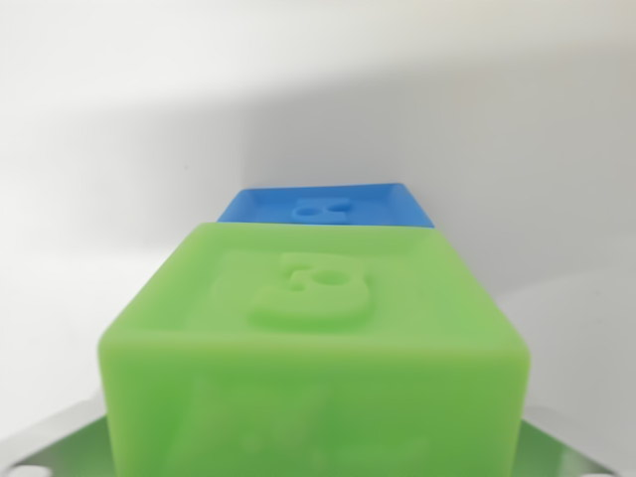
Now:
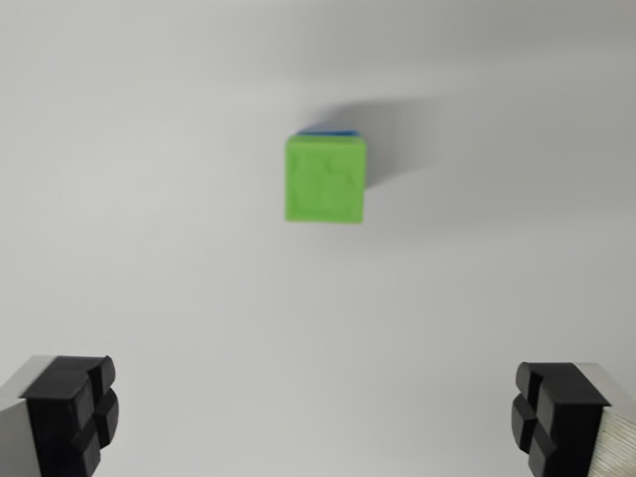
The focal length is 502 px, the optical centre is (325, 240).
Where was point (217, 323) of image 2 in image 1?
out of view
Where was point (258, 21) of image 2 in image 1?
out of view
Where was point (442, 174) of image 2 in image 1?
[620, 292]
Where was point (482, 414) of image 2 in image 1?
out of view
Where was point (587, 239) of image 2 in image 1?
out of view
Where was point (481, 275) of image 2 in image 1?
out of view
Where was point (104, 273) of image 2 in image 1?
out of view
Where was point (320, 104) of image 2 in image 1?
[302, 116]
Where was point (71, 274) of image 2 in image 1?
out of view
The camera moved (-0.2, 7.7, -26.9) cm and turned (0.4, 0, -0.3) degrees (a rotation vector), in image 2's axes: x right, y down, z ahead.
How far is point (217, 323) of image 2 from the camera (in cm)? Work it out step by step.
Match in image 1: out of view, so can't triangulate
Depth by eye ≈ 48.3 cm
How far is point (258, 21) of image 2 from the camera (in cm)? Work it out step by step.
Match in image 1: out of view, so can't triangulate
Depth by eye ≈ 40.7 cm
